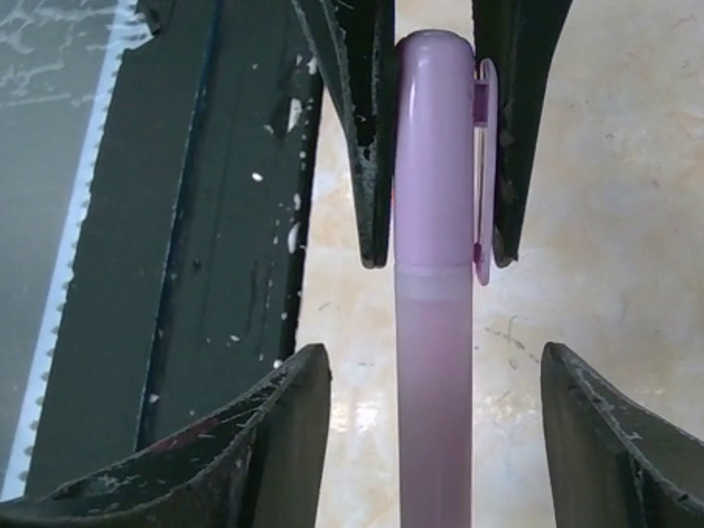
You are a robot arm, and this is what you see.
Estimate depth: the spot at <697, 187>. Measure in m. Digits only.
0.25

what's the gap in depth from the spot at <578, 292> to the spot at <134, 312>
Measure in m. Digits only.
0.07

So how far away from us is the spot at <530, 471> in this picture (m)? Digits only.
0.24

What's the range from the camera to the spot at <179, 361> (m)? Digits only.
0.31

